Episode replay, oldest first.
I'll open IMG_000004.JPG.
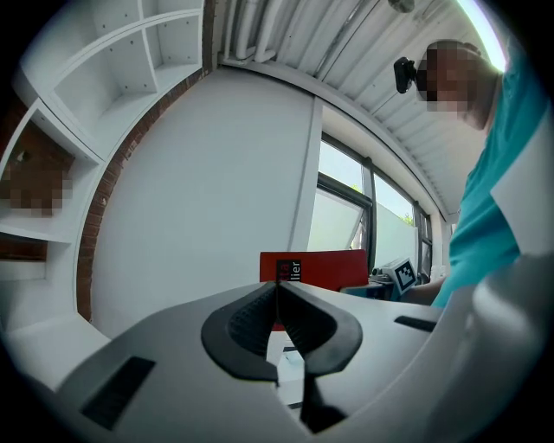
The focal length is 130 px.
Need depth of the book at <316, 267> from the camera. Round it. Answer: 0.26 m
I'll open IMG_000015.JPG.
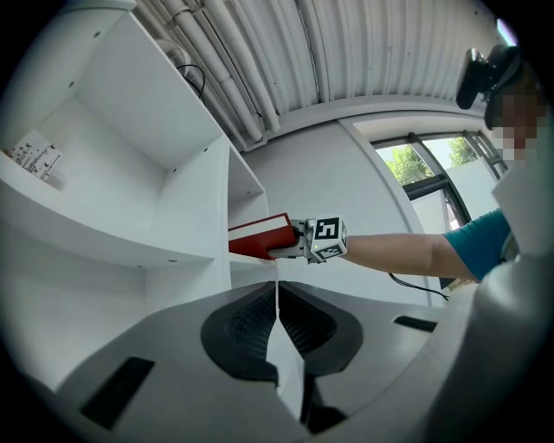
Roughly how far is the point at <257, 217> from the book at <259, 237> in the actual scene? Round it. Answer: 0.22 m
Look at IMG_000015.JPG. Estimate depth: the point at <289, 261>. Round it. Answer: 0.75 m
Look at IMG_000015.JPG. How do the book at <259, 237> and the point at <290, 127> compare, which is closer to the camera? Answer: the book at <259, 237>
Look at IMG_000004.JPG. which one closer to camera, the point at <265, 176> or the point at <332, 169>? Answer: the point at <265, 176>
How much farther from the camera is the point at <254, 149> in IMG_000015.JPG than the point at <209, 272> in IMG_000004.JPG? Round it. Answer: 0.68 m
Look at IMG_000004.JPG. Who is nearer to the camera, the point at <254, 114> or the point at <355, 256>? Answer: the point at <355, 256>
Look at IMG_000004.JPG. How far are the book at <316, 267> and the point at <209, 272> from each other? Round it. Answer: 0.48 m
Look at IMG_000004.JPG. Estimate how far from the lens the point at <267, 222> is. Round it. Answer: 0.65 m
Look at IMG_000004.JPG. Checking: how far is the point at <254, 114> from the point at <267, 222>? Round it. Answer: 0.77 m
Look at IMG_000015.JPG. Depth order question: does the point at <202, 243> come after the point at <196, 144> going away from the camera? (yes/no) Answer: no
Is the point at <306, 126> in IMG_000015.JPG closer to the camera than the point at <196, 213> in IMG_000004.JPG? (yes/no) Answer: no
